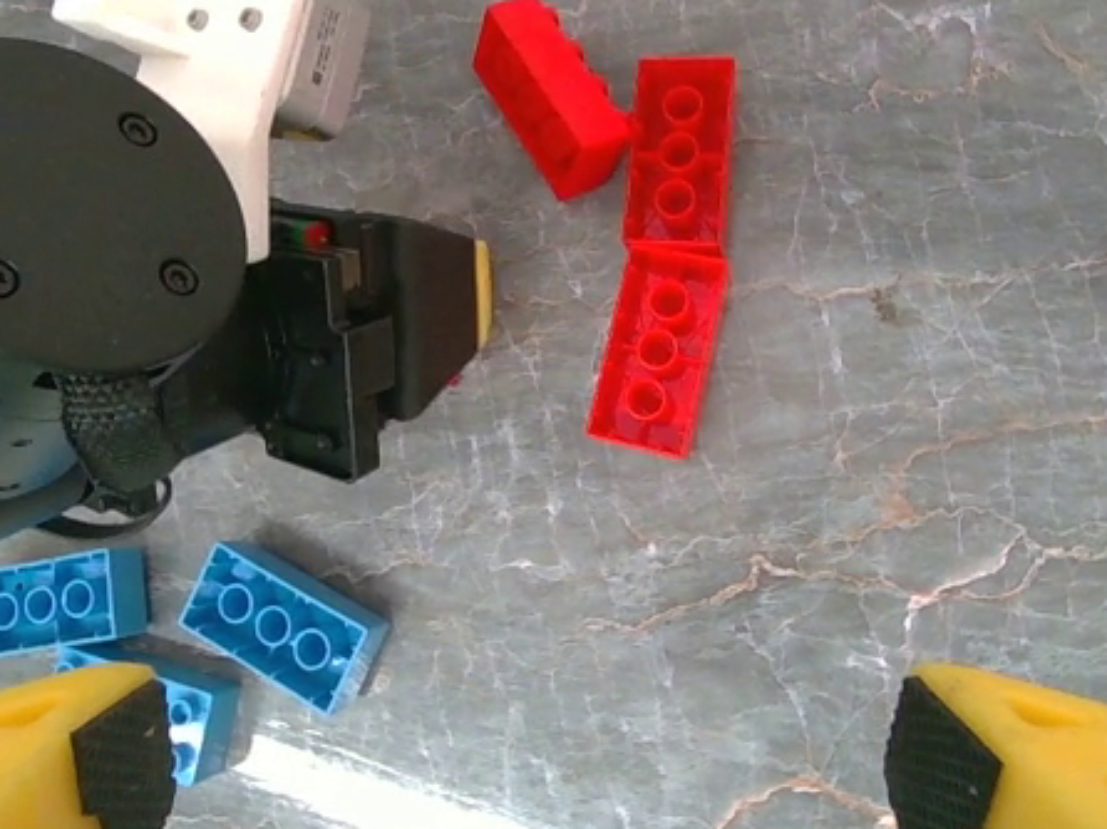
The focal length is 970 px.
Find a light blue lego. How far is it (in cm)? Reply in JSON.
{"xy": [202, 703], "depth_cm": 33.1}
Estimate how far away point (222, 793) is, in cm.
34.1
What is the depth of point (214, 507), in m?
0.36
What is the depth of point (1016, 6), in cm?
31.7
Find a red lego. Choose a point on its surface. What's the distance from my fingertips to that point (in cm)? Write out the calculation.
Where the fingertips would meet: at (527, 706), depth: about 9.3 cm
Red lego: at (532, 70), depth: about 31.9 cm
Forward = object depth - fingertip depth = 31.9 - 9.3 = 22.6 cm
Right of the fingertips: about 0.2 cm
Down from the fingertips: about -12.4 cm
Total distance = sqrt(forward^2 + right^2 + down^2) = sqrt(22.6^2 + 0.2^2 + (-12.4)^2) = 25.8 cm
